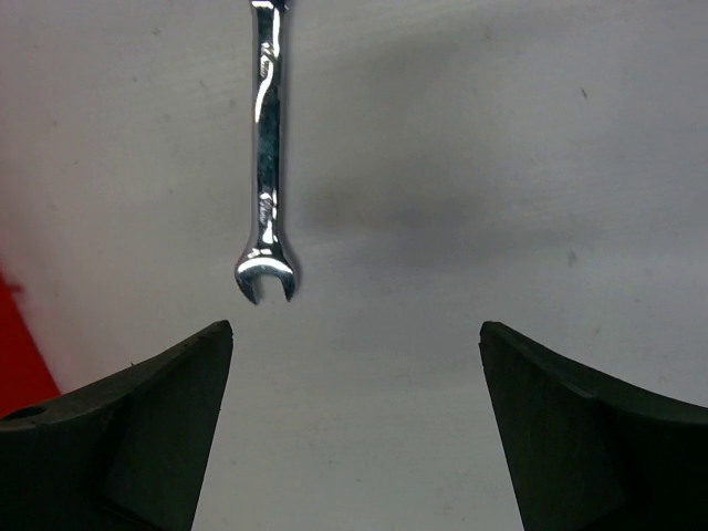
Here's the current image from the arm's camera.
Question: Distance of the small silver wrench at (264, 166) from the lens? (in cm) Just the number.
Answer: 18.2

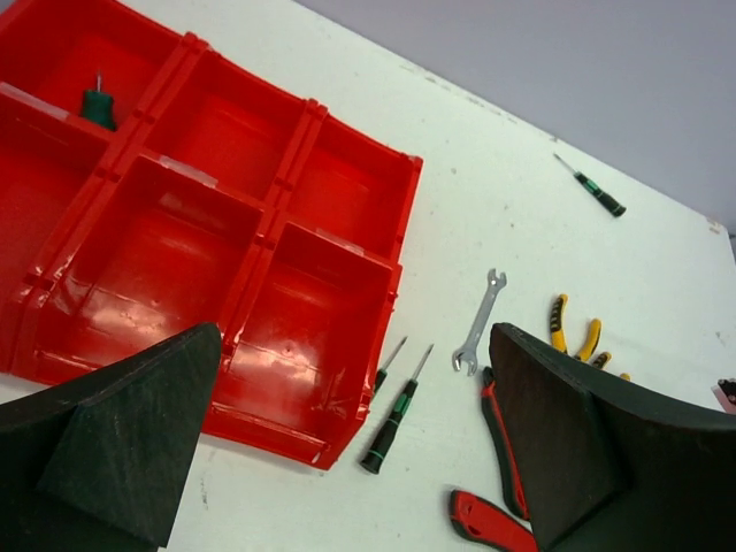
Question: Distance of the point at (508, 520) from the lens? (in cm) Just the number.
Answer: 42.9

